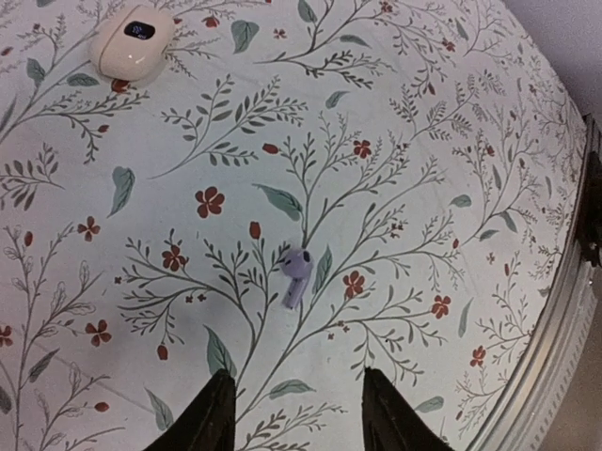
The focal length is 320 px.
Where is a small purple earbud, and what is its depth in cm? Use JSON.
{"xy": [297, 265], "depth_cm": 17.7}
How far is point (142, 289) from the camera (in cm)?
14.9
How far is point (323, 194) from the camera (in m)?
0.191
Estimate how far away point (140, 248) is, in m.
0.152
